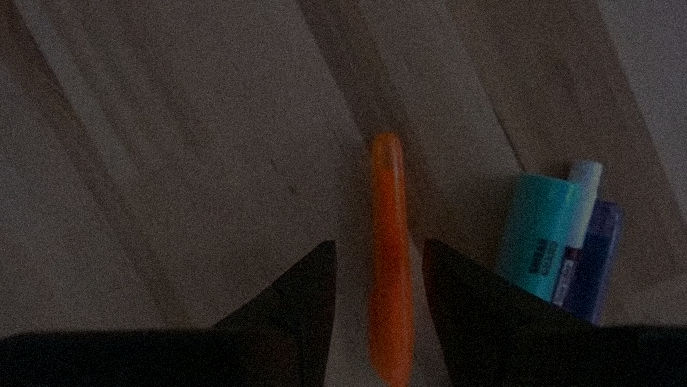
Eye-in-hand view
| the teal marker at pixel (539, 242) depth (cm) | 10.7 |
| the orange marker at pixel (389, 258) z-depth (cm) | 11.8 |
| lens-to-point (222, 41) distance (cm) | 12.0 |
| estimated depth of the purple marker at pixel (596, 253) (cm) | 11.4 |
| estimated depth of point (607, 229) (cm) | 11.4 |
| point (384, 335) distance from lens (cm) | 11.9 |
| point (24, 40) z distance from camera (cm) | 12.2 |
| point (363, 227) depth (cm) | 12.5 |
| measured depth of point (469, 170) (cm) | 12.1 |
